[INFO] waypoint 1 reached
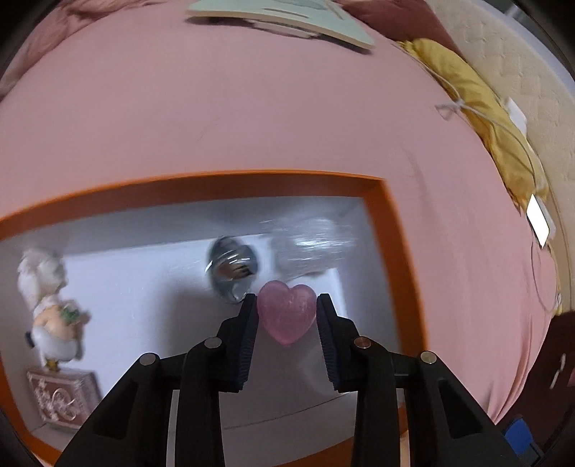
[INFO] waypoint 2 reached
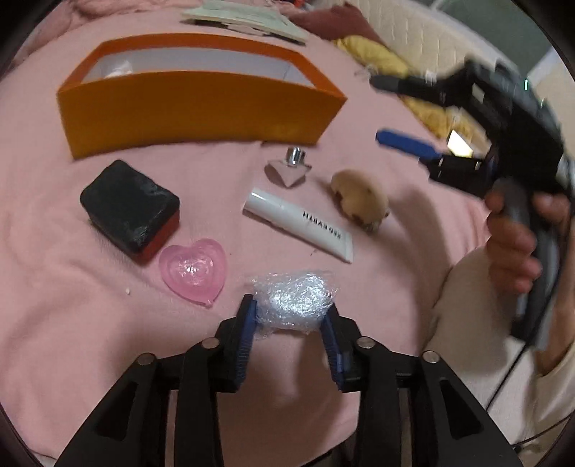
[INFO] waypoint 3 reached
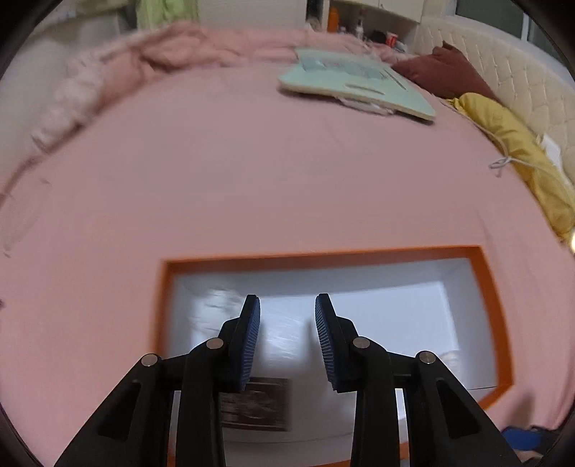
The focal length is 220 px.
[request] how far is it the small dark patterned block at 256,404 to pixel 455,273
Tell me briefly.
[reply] Approximately 8.2 in.
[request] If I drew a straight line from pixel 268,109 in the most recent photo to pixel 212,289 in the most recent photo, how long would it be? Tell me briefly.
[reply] approx 12.0 in
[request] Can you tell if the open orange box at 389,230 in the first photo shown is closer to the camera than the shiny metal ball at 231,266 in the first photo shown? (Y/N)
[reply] Y
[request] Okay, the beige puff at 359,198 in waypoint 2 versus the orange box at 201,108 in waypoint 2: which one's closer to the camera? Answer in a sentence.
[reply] The orange box is closest.
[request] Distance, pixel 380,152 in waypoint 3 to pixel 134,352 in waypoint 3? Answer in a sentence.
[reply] It's about 14.7 in.
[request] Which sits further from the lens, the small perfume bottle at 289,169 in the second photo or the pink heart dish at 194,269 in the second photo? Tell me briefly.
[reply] the small perfume bottle
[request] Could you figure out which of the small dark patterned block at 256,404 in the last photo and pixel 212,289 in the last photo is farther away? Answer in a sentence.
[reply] Pixel 212,289 in the last photo, it's more distant.
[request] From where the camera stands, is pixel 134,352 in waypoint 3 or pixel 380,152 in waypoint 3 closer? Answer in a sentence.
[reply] I'd say pixel 134,352 in waypoint 3.
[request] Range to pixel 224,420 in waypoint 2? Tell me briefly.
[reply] Close to 3.4 in.
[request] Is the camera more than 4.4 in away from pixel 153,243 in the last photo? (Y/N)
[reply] Y
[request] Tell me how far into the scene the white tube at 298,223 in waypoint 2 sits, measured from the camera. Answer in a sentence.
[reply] I'd estimate 5.8 in.
